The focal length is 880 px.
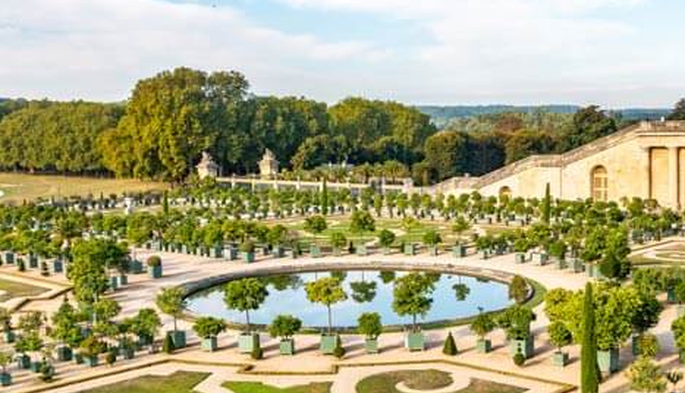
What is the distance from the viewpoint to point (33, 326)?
109ft

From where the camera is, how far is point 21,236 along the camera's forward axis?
53452mm

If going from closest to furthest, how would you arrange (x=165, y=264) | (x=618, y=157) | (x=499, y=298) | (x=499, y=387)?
(x=499, y=387) → (x=499, y=298) → (x=165, y=264) → (x=618, y=157)

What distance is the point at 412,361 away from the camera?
30.2 metres

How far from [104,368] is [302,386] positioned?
7.58 m

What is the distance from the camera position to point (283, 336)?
3121 cm

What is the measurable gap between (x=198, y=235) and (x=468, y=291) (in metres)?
19.4

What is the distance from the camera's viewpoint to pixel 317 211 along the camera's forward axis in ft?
252

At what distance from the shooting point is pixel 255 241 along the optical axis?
57375 millimetres

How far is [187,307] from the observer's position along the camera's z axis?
41.2m

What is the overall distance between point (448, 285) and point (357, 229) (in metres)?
16.5

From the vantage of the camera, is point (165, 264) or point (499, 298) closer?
point (499, 298)

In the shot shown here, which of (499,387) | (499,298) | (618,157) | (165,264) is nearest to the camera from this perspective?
(499,387)

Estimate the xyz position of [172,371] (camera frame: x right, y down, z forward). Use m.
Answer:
(-5.77, 5.96, 29.87)

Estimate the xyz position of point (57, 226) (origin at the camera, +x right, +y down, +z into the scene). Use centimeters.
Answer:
(-1935, 208, 6067)

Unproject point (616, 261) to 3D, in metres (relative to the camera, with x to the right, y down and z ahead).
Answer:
(12.80, 3.04, 40.30)

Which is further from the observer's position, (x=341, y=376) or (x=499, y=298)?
(x=499, y=298)

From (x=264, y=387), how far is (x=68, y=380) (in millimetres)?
6795

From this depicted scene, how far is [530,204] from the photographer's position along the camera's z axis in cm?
6910

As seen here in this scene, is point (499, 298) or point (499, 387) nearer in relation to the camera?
point (499, 387)

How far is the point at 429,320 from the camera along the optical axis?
121 feet

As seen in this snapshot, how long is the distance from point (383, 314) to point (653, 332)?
1159cm

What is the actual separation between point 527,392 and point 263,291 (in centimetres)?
1191
